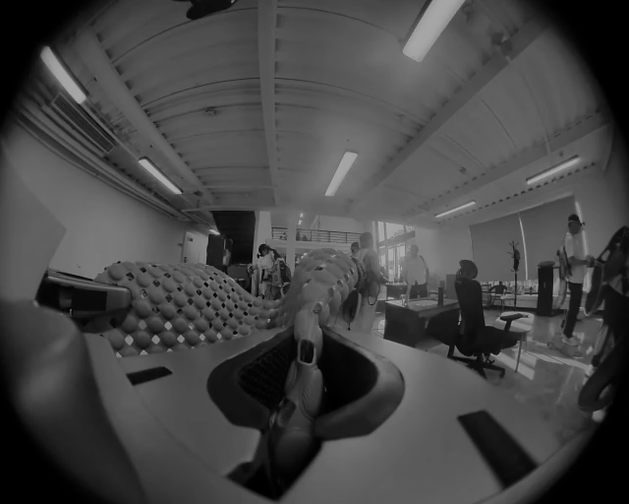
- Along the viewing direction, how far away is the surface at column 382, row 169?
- 224 centimetres.
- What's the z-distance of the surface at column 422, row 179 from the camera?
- 234 centimetres.
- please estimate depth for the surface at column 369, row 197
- 291 centimetres.
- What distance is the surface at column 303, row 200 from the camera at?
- 363 centimetres.
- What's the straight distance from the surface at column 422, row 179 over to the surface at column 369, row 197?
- 115 centimetres.
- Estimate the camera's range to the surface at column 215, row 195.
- 318 centimetres.
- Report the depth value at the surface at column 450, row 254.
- 393 centimetres.
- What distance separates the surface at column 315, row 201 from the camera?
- 368 centimetres.
